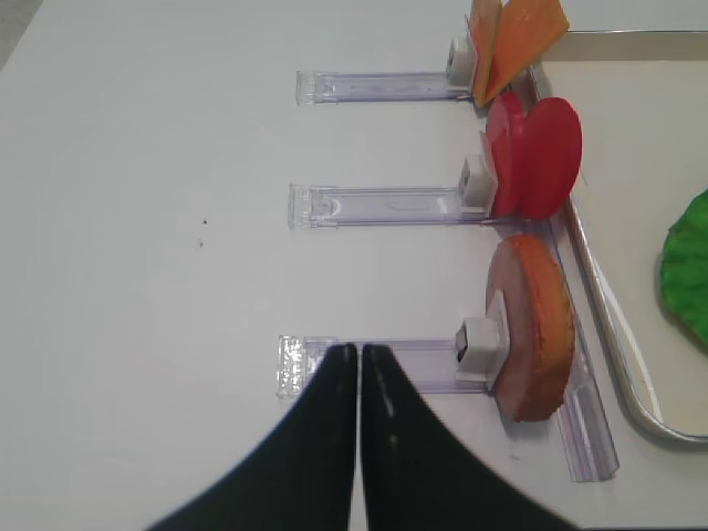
When you look at this picture and think about how far things are from the camera, which would you say is nearer, the spot at pixel 422,174 or the spot at pixel 103,478? Use a full sentence.
Weighing the spot at pixel 422,174 against the spot at pixel 103,478 for camera distance, the nearer is the spot at pixel 103,478.
When you look at this picture and think about how far things are from the camera, which would you say is nearer, the spot at pixel 356,90 or the spot at pixel 60,483? Use a full sentence.
Weighing the spot at pixel 356,90 against the spot at pixel 60,483 for camera distance, the nearer is the spot at pixel 60,483.
When you look at this picture and think about how far things are from the camera, which would you say is nearer, the spot at pixel 43,368 or the spot at pixel 621,483? Use a full sentence.
Weighing the spot at pixel 43,368 against the spot at pixel 621,483 for camera distance, the nearer is the spot at pixel 621,483.
Find the distance between the spot at pixel 305,61 and the camera. Give it in inches. A rough figure will do. Use a full sentence.
In camera coordinates, the spot at pixel 305,61 has a depth of 19 in.
In three-dimensional space, how far apart are the spot at pixel 356,90 and the spot at pixel 422,174? Give it in inches. A rough figure will do. Use a full sentence.
The real-world distance between the spot at pixel 356,90 and the spot at pixel 422,174 is approximately 4 in.
Distance between the spot at pixel 43,368 and the spot at pixel 60,483 please
Give it in inches. A rough figure will do. Use a full sentence.
Measured in 3D, the distance from the spot at pixel 43,368 to the spot at pixel 60,483 is 3 in.
Next, the distance between the spot at pixel 305,61 and the spot at pixel 103,478. Give it in inches. A rough figure will do. Use a full sentence.
distance from the spot at pixel 305,61 to the spot at pixel 103,478 is roughly 14 in
